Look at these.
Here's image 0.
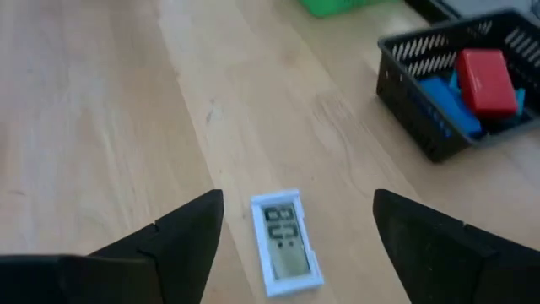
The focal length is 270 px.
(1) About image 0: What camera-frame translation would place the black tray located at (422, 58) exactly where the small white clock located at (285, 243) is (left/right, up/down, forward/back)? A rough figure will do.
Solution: Left by 5 inches; down by 6 inches; back by 3 inches.
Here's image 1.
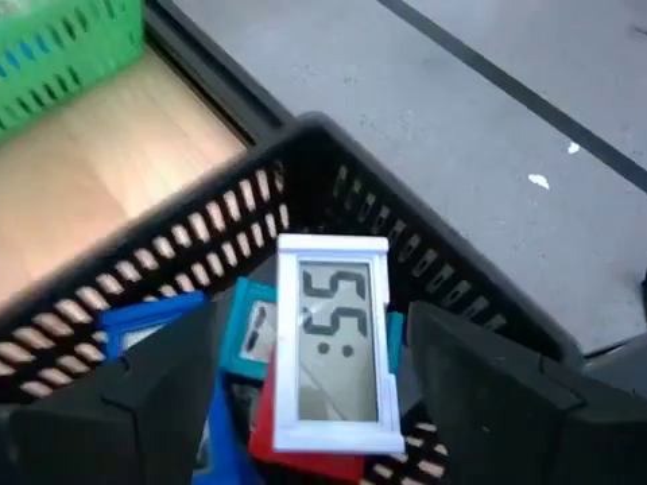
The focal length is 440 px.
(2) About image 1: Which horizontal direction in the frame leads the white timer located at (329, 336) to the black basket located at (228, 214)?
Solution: Left.
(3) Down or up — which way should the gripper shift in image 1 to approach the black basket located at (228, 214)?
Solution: Up.
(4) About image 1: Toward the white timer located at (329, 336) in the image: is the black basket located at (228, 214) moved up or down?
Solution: Down.
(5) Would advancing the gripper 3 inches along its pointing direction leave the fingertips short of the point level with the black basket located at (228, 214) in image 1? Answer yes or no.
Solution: No.
